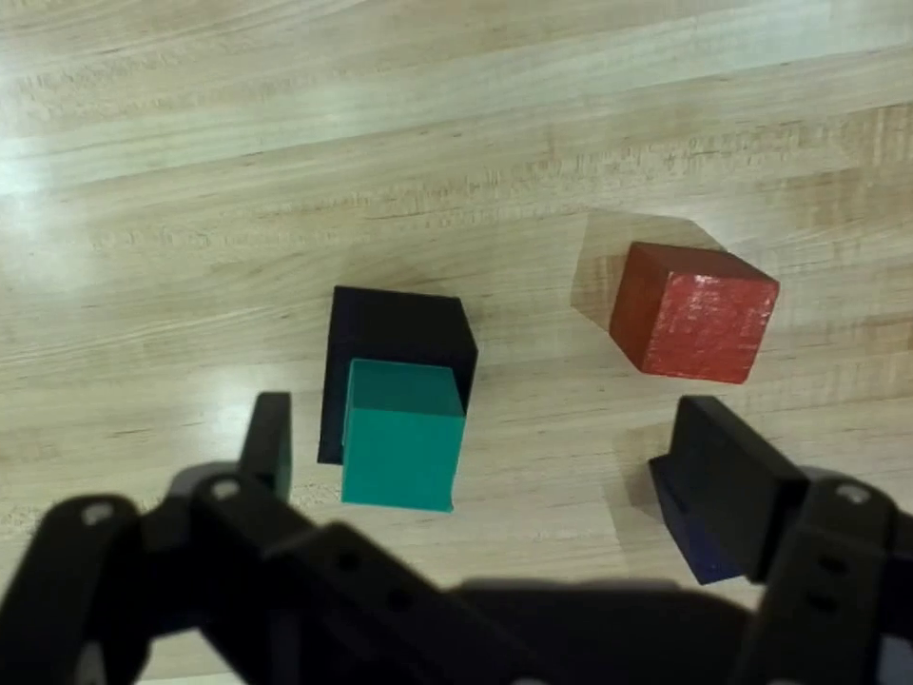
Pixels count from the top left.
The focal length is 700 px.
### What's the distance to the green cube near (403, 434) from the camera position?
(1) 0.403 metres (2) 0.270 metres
2

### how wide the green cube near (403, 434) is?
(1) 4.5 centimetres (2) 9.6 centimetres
1

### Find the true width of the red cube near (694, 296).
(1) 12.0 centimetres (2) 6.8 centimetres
2

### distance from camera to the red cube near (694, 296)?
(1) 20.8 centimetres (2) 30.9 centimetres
2

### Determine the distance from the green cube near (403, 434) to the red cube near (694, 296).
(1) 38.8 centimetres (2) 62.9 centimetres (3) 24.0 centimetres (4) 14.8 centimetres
4

